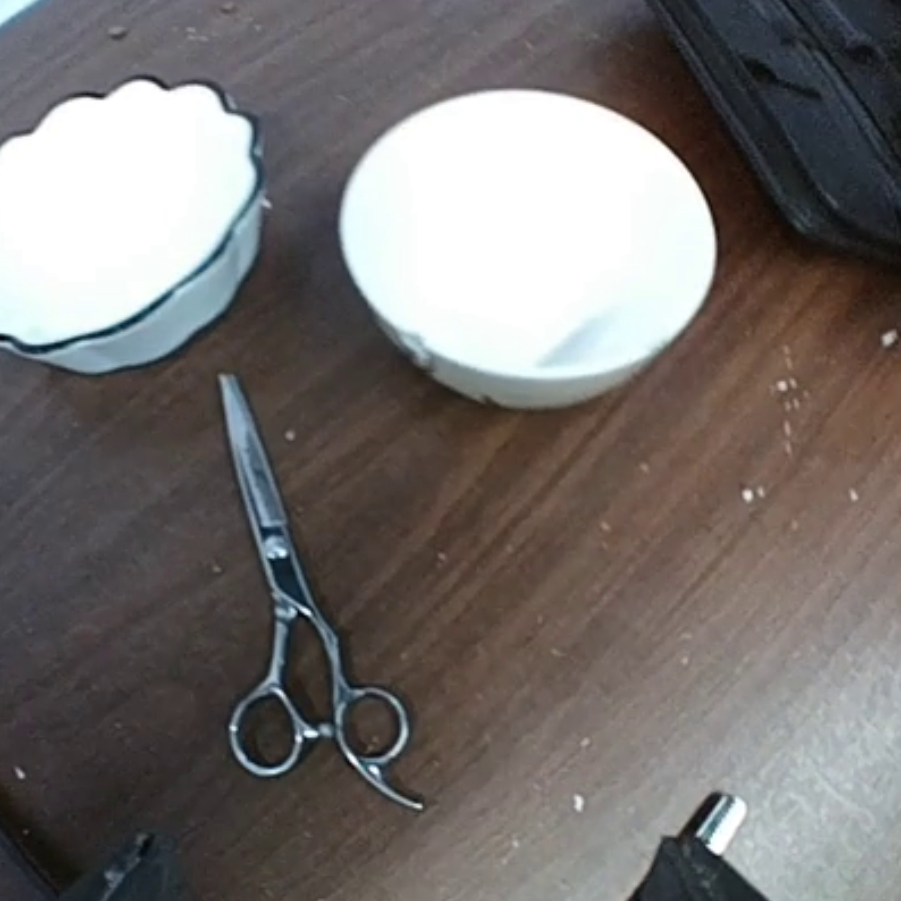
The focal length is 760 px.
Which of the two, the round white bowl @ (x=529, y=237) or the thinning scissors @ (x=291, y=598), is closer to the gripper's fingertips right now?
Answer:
The thinning scissors.
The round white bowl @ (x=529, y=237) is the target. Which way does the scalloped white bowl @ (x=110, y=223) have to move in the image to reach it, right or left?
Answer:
Right.
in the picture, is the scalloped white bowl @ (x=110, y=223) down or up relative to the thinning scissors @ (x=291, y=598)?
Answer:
Up.
